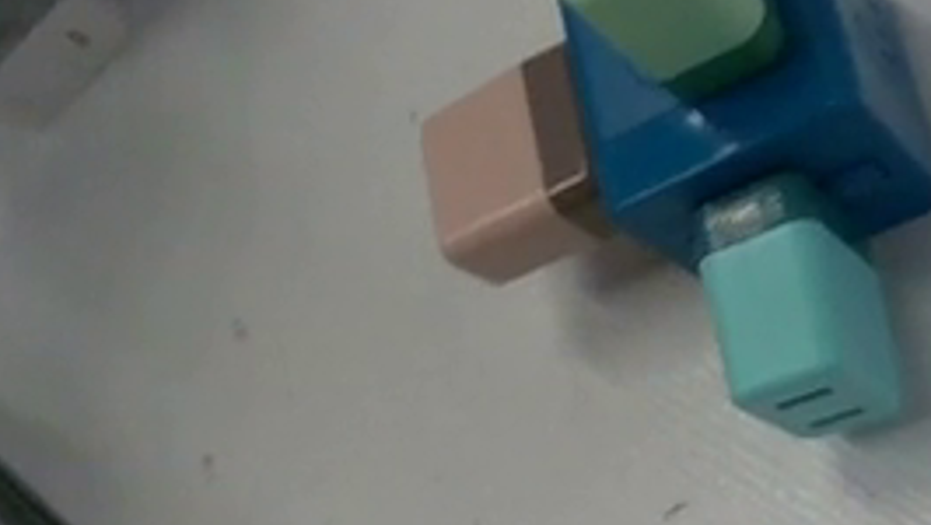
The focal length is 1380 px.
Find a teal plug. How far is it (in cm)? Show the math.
Pixel: (799, 309)
Endpoints: (766, 184), (831, 435)
Size in pixels = √((831 − 766)² + (435 − 184)²) = 259 px
True size ≈ 5.4 cm
Distance = focal length × true size ÷ size in pixels = 1380 × 5.4 ÷ 259 = 28.8 cm
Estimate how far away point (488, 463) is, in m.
0.360
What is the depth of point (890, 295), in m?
0.314
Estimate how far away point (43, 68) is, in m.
0.469
